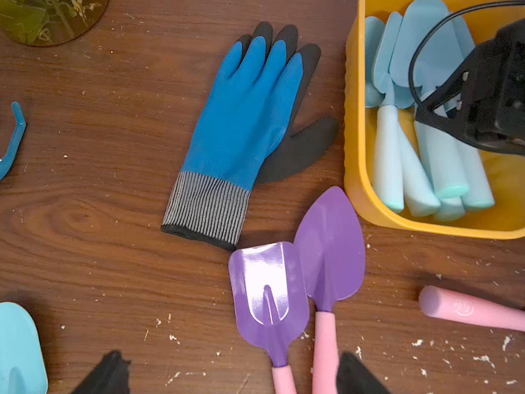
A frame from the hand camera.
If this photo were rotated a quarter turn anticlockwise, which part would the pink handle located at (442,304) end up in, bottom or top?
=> Top
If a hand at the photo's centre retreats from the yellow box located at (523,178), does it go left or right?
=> Left
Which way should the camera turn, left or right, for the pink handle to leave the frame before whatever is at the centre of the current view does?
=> Left
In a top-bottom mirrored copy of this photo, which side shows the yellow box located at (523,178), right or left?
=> Right
